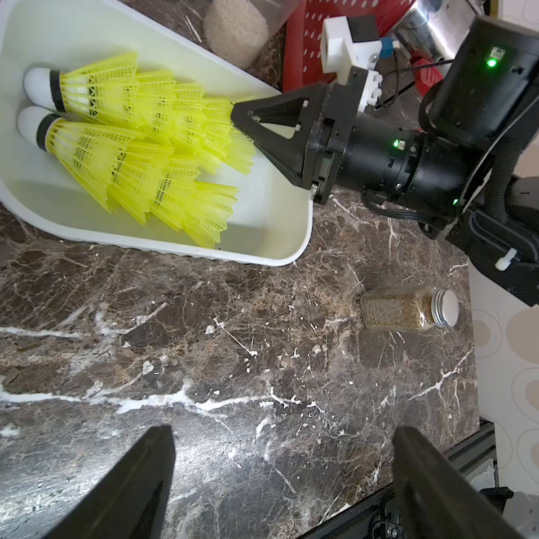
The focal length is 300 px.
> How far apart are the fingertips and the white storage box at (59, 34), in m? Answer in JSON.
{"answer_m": 0.286}
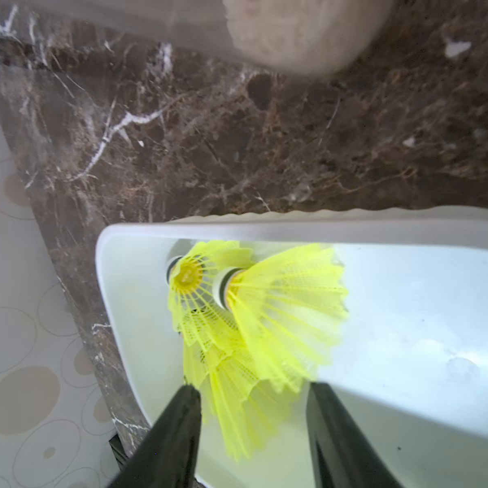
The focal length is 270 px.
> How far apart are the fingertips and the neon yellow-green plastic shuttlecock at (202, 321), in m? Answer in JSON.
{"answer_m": 0.091}
